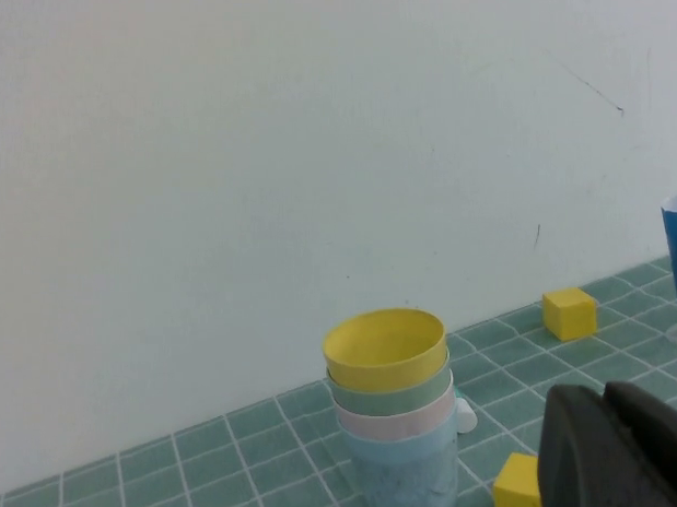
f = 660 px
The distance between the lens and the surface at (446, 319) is 693 mm.
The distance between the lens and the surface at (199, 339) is 606 mm.
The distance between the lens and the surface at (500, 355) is 637 mm.
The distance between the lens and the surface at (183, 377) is 611 mm.
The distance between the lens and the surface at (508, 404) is 559 mm.
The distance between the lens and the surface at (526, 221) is 693 mm.
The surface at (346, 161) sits 608 mm from the camera.
